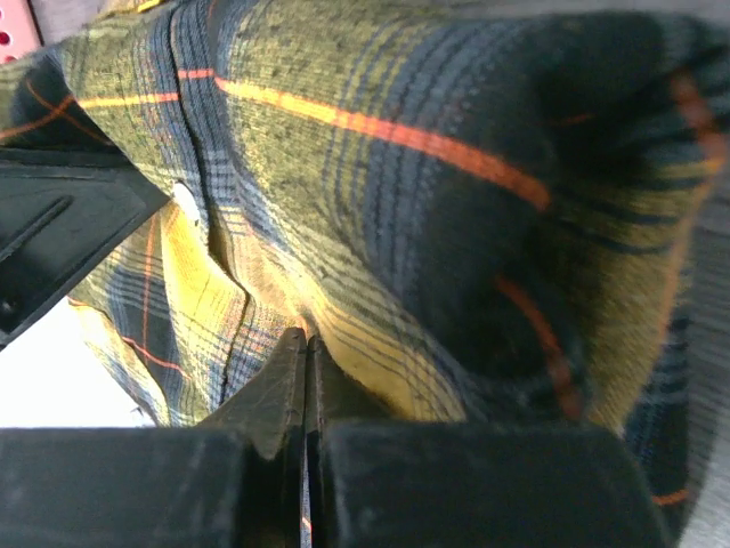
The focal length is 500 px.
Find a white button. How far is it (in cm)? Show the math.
Pixel: (180, 193)
Endpoints: (174, 184), (198, 219)
Size in the image = √((198 - 174)² + (219 - 184)²) = 42 px
True size ≈ 1.3 cm
Distance from the camera = focal length × true size / size in the image = 500 × 1.3 / 42 = 15.5 cm
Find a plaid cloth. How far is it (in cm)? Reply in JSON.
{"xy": [432, 166], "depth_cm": 7.0}
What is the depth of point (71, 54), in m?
0.158
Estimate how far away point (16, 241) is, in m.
0.170
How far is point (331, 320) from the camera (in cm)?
11.3
